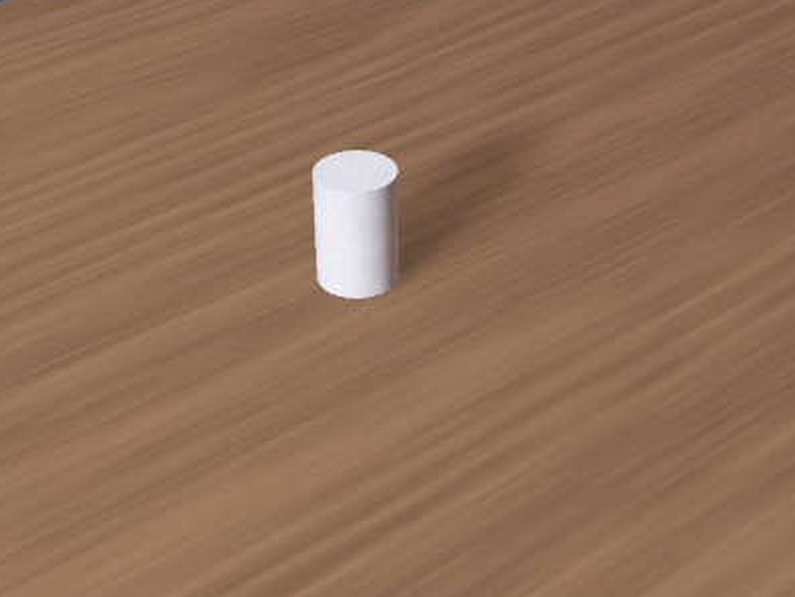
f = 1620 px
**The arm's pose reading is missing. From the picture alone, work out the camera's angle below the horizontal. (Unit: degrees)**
34 degrees

